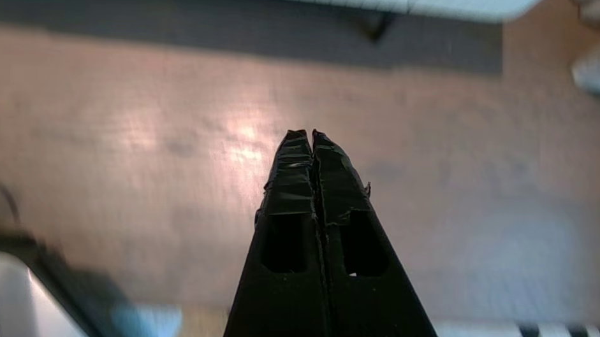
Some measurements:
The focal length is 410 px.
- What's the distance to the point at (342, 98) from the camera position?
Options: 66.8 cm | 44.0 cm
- 66.8 cm
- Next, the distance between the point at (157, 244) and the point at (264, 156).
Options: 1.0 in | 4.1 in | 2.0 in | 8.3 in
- 8.3 in
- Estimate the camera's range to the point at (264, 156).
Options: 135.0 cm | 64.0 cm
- 64.0 cm
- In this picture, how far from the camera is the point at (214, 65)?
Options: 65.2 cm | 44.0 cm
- 65.2 cm
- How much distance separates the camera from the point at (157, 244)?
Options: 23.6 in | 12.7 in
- 23.6 in
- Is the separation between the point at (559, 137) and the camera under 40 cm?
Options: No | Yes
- No
